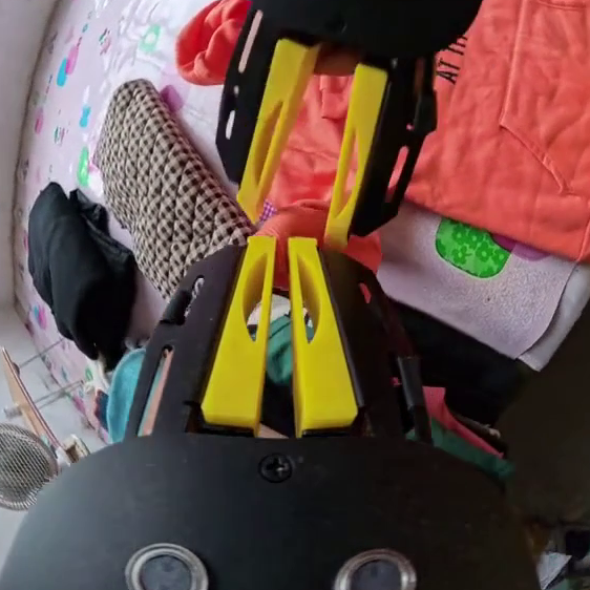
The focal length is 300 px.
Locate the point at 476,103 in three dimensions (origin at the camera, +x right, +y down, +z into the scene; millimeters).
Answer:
(277, -265, 328)

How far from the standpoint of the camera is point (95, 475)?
46 millimetres

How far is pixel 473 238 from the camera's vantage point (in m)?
0.389

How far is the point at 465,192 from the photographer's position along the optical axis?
0.373 m

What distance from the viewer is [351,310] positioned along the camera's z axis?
9.2 cm

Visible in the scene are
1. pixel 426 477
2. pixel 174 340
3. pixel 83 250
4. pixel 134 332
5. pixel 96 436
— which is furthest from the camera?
pixel 96 436

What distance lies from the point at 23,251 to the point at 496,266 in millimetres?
2087

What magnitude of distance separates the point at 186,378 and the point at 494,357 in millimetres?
514

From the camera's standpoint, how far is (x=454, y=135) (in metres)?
0.357

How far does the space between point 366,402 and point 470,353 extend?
461 mm

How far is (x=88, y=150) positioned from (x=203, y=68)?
64.6 centimetres

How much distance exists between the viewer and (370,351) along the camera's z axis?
81 mm

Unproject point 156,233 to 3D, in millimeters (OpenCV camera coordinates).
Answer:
(-282, -120, 549)

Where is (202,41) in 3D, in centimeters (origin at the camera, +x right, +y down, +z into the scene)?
(-18.0, -50.2, 42.7)

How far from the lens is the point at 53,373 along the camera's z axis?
145.0cm

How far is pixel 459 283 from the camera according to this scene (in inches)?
16.47

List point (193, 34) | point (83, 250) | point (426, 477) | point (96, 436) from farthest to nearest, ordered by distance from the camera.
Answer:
point (96, 436), point (83, 250), point (193, 34), point (426, 477)

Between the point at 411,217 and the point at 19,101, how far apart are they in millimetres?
1942

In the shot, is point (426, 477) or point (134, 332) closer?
point (426, 477)

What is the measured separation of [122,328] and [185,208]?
0.499 m

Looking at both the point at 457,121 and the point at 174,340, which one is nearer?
the point at 174,340

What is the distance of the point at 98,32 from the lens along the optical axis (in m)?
0.602

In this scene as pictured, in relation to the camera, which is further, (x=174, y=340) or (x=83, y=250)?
(x=83, y=250)
